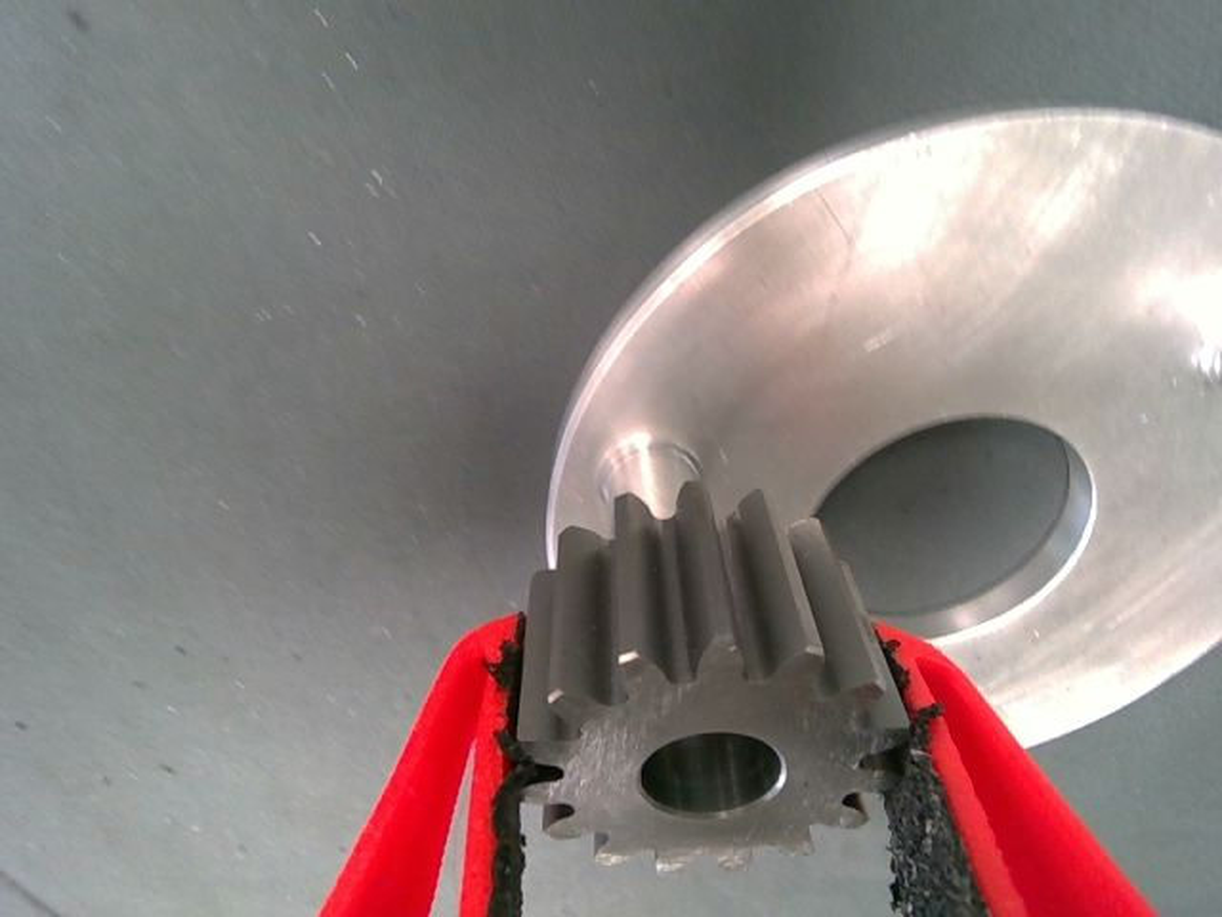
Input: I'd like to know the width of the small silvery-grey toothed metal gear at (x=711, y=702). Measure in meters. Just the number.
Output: 0.037
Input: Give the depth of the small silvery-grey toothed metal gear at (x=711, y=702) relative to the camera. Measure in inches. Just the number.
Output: 2.8
